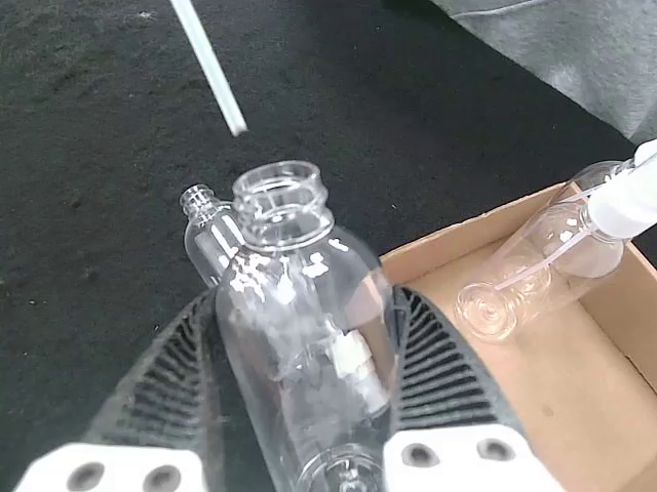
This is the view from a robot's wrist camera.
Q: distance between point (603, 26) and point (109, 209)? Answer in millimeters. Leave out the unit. 359
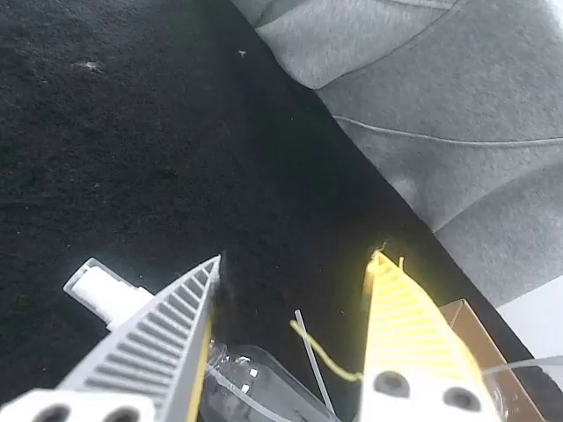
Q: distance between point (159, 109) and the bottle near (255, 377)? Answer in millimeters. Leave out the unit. 183
